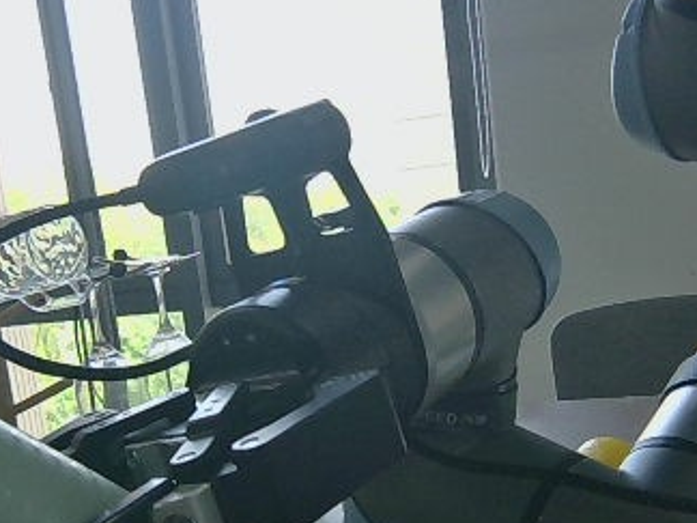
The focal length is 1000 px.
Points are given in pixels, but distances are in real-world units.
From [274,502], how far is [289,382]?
0.053 meters

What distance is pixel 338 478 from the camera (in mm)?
285

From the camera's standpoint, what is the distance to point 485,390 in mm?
413

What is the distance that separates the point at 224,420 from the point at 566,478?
151 mm

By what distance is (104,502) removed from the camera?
0.283 metres

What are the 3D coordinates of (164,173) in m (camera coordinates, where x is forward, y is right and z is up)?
(0.356, -0.064, 0.031)

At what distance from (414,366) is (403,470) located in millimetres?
69

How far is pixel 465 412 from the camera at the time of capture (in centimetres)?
41.2

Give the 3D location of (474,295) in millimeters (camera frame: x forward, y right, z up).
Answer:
(393, 49, -14)

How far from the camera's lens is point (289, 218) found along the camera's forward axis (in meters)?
0.362

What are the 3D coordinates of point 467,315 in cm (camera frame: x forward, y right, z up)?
(38.8, 4.6, -2.1)

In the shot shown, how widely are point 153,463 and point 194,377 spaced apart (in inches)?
1.29

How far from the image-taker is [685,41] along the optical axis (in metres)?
0.558

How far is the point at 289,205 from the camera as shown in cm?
36.0

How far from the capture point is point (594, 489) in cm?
37.2

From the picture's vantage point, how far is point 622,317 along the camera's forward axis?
5.593 ft

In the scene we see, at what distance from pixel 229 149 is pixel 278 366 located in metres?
0.081
